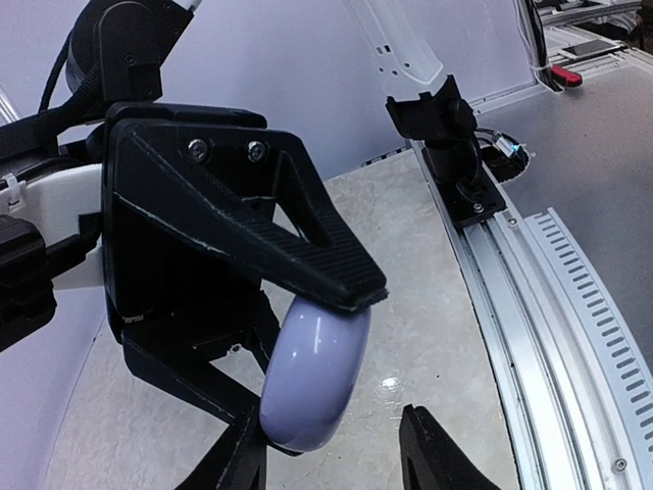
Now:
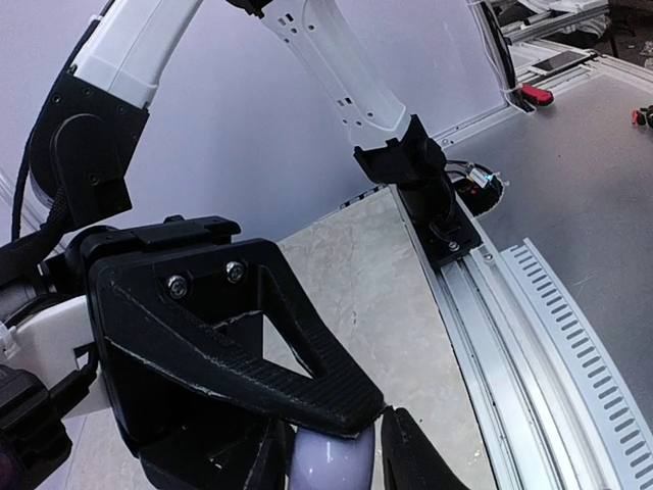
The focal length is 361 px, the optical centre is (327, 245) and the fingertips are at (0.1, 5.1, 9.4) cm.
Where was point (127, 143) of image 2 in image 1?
[168, 36]
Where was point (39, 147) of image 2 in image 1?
[83, 26]
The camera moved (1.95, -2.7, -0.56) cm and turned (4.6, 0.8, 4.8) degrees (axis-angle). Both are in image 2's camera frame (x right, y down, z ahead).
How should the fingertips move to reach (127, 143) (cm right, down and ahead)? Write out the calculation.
Same point in image 1: (168, 36)
Lens distortion: too large to triangulate
Estimated depth: about 16.8 cm
Right of the camera: about -10.8 cm
Down from the camera: about -5.5 cm
Offset = (right, down, depth) - fingertips = (-10.8, -5.5, 16.8) - (0.1, 5.1, 9.4) = (-10.9, -10.6, 7.4) cm
Between the fingers? no
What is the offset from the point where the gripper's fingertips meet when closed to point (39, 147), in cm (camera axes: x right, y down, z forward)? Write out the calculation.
Same point in image 1: (83, 26)
Lens distortion: too large to triangulate
Estimated depth: about 13.3 cm
Right of the camera: about -14.2 cm
Down from the camera: about -4.8 cm
Offset = (right, down, depth) - fingertips = (-14.2, -4.8, 13.3) - (0.1, 5.1, 9.4) = (-14.3, -9.9, 3.9) cm
Between the fingers? no
